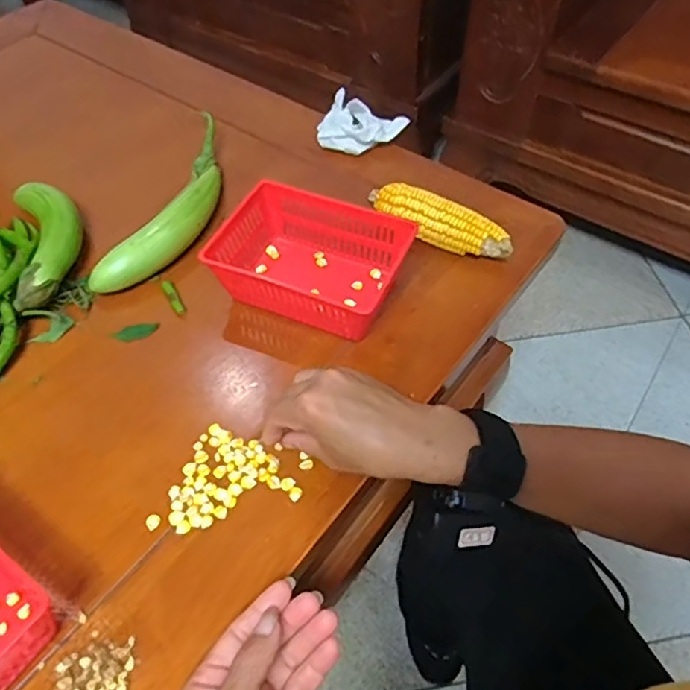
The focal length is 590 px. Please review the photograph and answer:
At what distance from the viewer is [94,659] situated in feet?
1.182

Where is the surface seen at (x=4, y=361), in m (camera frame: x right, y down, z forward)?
(-0.280, 0.014, 0.487)

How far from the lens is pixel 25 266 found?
51.2 centimetres

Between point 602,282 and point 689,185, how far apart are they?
0.825ft

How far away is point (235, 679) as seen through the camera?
30.7 centimetres

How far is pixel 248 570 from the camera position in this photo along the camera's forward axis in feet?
1.289

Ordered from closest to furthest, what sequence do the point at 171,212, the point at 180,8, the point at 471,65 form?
1. the point at 171,212
2. the point at 471,65
3. the point at 180,8

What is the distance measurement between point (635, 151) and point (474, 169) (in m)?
0.341

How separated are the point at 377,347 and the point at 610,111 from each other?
85.9 cm

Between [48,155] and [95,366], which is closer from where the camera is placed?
[95,366]

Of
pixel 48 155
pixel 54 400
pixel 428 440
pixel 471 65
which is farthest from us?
pixel 471 65

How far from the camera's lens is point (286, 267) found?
1.838ft

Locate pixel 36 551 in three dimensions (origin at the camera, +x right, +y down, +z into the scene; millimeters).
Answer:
(-208, 140, 399)

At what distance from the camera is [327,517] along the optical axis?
416 millimetres

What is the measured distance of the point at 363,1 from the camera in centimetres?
120.9

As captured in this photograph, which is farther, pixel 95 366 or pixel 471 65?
pixel 471 65

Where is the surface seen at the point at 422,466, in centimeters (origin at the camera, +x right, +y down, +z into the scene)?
(4.8, 7.5, 36.6)

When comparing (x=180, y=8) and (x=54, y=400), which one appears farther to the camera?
(x=180, y=8)

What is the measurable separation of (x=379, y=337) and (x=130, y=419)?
21.2cm

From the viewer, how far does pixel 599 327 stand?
1211 mm

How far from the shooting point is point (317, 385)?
37.6 centimetres

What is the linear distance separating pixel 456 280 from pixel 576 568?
0.945 feet

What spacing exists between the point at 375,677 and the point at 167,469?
56.3 centimetres
